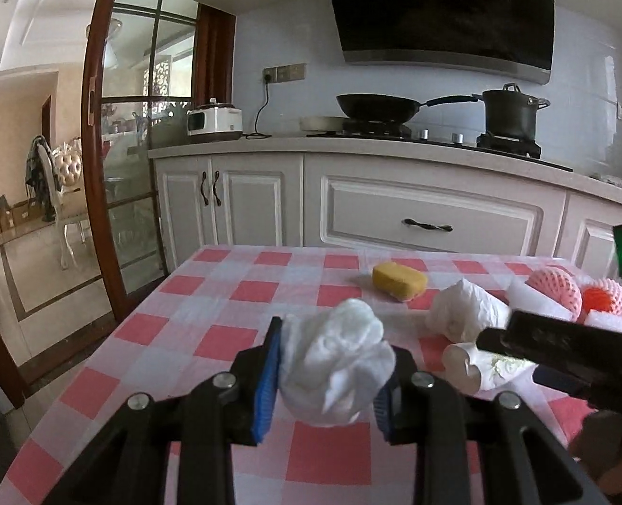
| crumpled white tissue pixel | 335,364 |
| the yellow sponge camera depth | 14.0 inches |
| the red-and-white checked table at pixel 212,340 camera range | 11.5 inches |
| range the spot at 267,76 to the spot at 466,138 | 41.8 inches |
